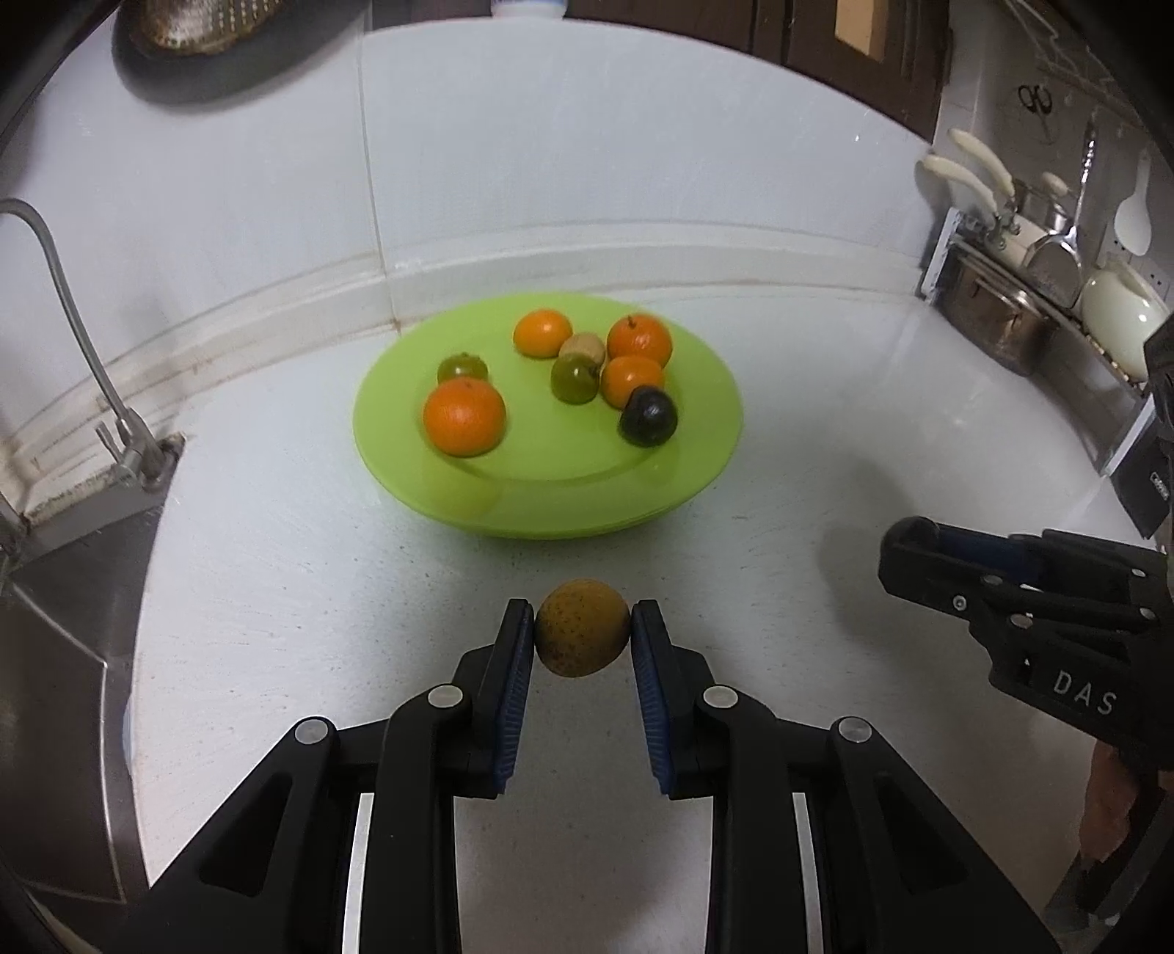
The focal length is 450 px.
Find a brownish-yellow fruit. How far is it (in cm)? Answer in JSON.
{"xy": [582, 637], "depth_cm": 11.0}
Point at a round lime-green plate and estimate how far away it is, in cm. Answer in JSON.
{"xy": [412, 456], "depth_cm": 20.8}
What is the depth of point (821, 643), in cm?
16.8
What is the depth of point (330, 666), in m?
0.153
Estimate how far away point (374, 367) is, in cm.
24.9
